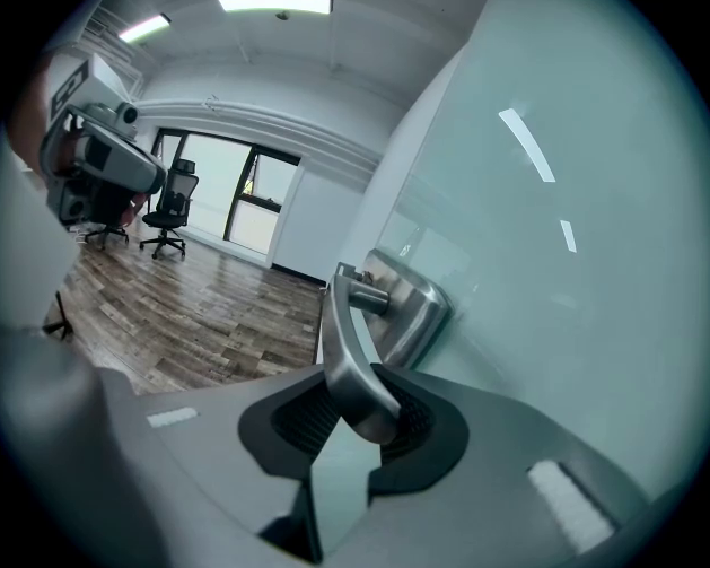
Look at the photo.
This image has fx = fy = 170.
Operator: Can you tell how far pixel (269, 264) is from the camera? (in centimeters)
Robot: Maybe 230.0 centimeters.
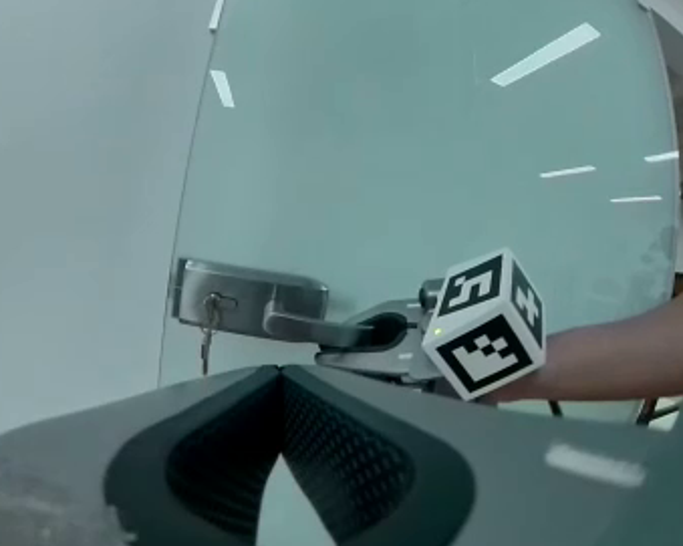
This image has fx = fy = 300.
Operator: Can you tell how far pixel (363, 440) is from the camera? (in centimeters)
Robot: Maybe 7.7 centimeters.
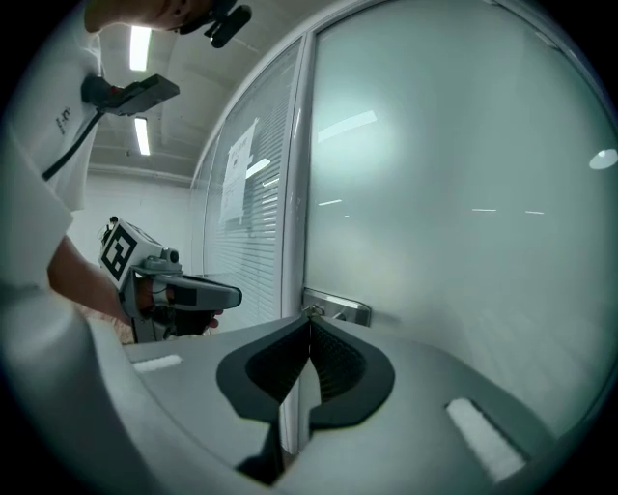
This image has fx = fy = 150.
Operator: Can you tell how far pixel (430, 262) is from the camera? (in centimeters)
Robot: Maybe 18.8 centimeters.
